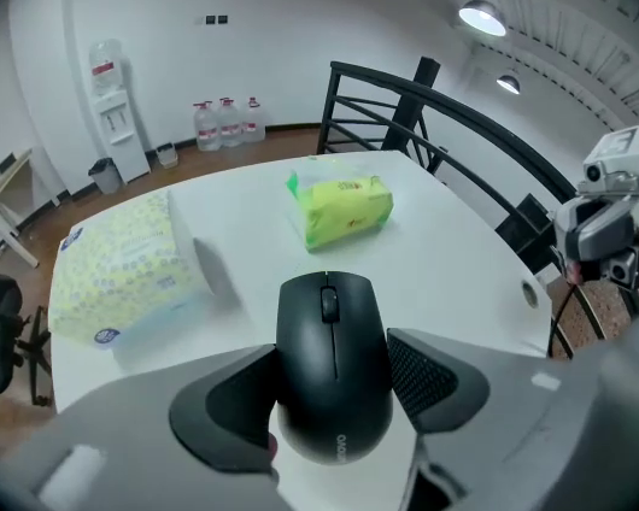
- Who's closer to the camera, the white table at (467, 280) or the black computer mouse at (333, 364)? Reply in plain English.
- Between the white table at (467, 280) and the black computer mouse at (333, 364), the lens is nearest to the black computer mouse.
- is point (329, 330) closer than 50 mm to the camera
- no
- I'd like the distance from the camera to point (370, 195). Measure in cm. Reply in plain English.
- Point (370, 195) has a depth from the camera of 22 cm.
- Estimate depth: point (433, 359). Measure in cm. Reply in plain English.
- The range from the camera to point (433, 359) is 6 cm.
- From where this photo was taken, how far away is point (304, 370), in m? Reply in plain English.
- Point (304, 370) lies at roughly 0.09 m from the camera.
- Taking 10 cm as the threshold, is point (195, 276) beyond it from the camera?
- yes
